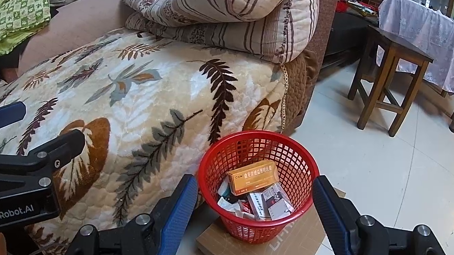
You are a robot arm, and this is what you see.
I'm curious how wide the orange carton is. Tell me briefly. Answer: Approximately 5.4 centimeters.
Compute the depth of the wooden stool at (x=397, y=48) in camera coordinates. Tell me briefly. Answer: Estimated at 69.4 centimeters.
